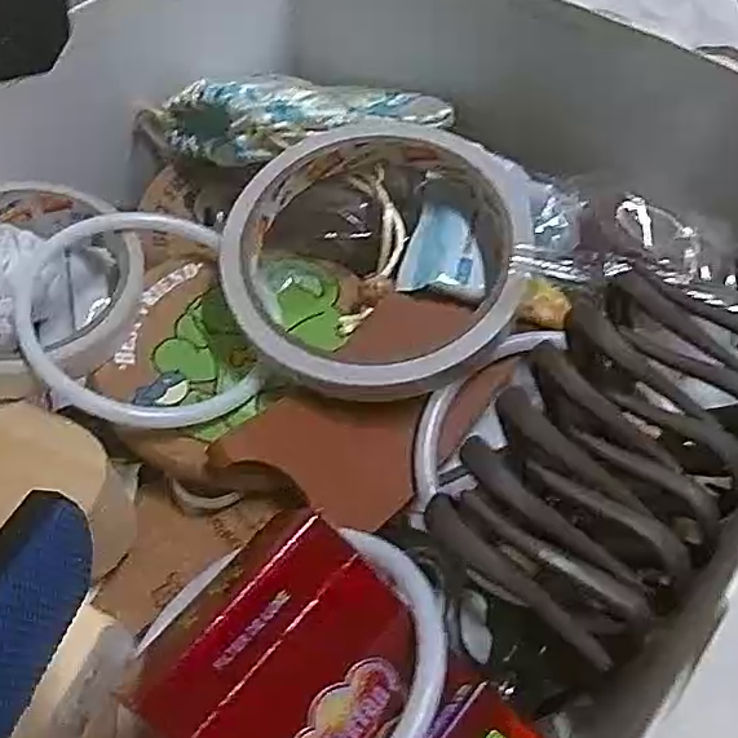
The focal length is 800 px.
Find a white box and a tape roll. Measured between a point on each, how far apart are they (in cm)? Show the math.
White box: at (571, 91), depth ≈ 28.8 cm
Tape roll: at (328, 155), depth ≈ 25.3 cm
Gap in the image plane ≈ 9.0 cm
Depth gap = 28.8 − 25.3 = 3.5 cm
Total distance = √(gap in the image plane² + depth gap²) = √(9.0² + 3.5²) = 9.7 cm
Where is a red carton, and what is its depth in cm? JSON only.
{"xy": [278, 685], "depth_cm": 13.4}
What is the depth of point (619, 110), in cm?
28.1
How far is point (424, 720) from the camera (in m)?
0.131
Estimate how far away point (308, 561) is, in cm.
14.6
